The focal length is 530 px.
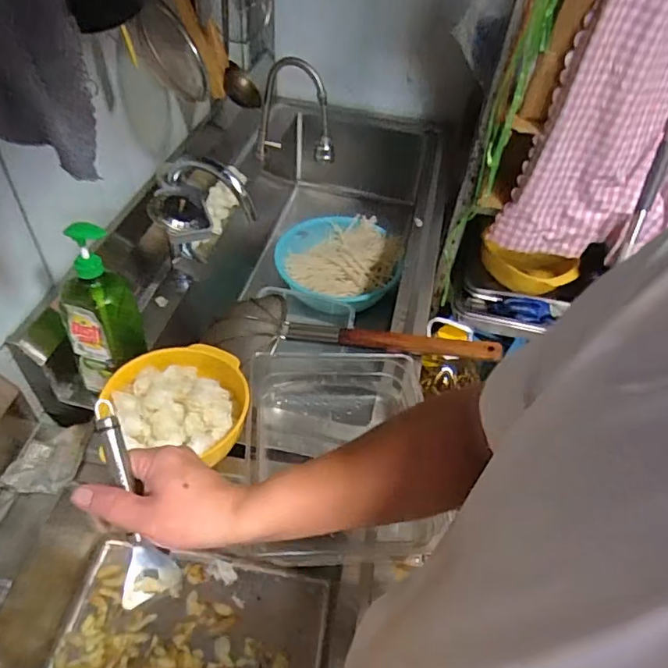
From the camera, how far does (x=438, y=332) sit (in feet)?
4.884

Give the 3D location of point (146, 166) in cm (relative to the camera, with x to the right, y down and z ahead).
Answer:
(-36.4, -32.5, 102.1)

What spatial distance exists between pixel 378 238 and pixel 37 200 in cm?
87.1

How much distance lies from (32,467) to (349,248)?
98.1 cm

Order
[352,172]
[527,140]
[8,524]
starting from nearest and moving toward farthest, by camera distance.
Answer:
[8,524]
[527,140]
[352,172]

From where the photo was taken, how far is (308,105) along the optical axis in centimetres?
166.1

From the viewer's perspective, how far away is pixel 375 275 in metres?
1.422

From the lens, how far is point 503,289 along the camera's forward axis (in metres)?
1.512

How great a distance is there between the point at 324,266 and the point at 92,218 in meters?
0.634

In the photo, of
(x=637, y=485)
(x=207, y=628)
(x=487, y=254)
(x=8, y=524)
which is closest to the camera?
(x=637, y=485)

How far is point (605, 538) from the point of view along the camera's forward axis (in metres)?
0.227

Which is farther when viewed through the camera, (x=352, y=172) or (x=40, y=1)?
(x=352, y=172)

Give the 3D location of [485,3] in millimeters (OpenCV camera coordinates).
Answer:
(332, -726, 1157)

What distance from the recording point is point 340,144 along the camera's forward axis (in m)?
1.712

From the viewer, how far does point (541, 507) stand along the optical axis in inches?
10.89

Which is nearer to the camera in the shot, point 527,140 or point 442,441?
point 442,441

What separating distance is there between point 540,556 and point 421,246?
1203mm

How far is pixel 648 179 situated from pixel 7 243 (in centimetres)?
134.3

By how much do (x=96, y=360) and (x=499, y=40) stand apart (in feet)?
3.251

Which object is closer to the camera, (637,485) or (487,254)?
(637,485)

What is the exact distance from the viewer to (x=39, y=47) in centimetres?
43.0

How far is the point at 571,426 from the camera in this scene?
0.908 feet

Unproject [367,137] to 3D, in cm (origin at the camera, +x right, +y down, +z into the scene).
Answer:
(10.9, -63.0, 169.1)
